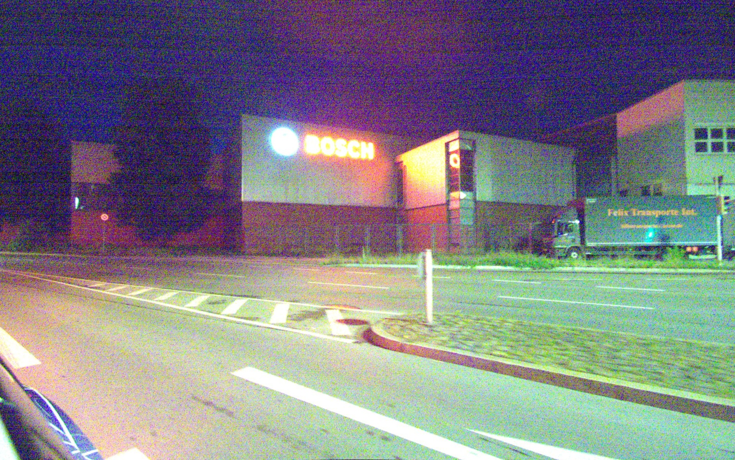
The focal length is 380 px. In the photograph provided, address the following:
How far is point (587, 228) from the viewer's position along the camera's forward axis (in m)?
22.6

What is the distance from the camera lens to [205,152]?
125ft

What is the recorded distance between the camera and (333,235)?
117 feet

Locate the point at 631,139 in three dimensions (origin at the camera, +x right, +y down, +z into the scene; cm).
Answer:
(2118, -678, 3000)

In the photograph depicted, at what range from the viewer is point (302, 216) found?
34536 mm

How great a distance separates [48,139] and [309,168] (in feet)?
116

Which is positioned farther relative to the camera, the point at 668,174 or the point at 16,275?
the point at 668,174

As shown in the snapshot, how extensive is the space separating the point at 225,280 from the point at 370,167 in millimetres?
26229

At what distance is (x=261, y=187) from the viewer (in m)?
33.0

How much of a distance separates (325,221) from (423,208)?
29.6ft

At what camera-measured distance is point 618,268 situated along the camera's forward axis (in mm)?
16955

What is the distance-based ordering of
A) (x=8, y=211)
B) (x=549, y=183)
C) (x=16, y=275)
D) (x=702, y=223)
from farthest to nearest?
(x=8, y=211) > (x=549, y=183) > (x=702, y=223) > (x=16, y=275)

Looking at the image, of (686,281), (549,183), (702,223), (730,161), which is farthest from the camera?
(549,183)

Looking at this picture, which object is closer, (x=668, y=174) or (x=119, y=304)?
(x=119, y=304)

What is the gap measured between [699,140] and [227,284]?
100ft

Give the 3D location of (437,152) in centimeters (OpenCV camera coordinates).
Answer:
(638, -627, 3228)

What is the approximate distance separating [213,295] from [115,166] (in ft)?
134

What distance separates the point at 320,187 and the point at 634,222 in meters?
23.9

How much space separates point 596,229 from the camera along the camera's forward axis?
2254 cm

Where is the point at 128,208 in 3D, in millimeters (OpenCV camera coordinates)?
(-24312, -2053, 39735)

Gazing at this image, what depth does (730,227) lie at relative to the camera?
78.2 feet

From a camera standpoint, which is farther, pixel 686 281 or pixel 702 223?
pixel 702 223

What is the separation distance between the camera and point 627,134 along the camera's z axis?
30363 mm
